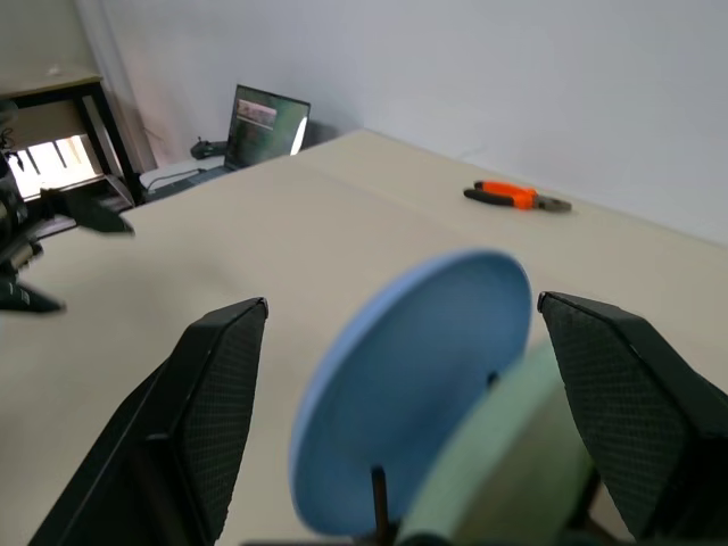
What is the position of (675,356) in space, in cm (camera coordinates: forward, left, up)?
(7.1, -5.0, -1.3)

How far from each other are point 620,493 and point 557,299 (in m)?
0.040

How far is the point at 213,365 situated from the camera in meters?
0.071

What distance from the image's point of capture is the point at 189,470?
0.063 metres

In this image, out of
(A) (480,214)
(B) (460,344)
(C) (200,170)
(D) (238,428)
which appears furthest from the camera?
(C) (200,170)

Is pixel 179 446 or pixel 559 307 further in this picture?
pixel 559 307

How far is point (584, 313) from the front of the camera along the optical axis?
0.087 metres

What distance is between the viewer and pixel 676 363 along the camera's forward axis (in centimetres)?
7.0

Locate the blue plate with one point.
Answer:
[410,377]

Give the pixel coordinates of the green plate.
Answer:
(501, 468)

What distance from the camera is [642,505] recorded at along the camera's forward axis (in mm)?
70

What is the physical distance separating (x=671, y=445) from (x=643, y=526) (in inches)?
0.63

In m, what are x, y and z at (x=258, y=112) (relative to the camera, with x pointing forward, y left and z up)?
(1.065, 0.237, 0.385)

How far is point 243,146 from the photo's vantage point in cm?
110.7

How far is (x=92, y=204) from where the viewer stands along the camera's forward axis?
12.76 inches

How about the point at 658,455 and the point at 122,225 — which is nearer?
the point at 658,455

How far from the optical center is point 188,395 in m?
0.064
